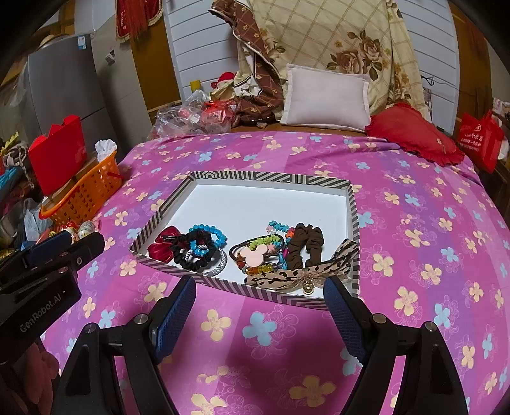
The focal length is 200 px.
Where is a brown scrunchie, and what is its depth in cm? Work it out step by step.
Pixel: (303, 241)
Edge pixels: (287, 245), (322, 250)
Apparent size = sqrt((322 - 287)^2 + (250 - 245)^2) = 35 px
Real size: about 4.7 cm
Distance from the camera = focal length * real size / apparent size = 200 * 4.7 / 35 = 26.9 cm
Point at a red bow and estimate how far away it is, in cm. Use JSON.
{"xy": [164, 246], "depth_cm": 29.6}
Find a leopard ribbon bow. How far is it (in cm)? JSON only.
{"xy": [303, 271], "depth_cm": 23.3}
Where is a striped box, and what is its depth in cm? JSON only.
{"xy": [271, 176], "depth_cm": 37.4}
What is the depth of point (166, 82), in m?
1.049
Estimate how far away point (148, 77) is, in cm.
102.8
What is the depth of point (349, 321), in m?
0.075
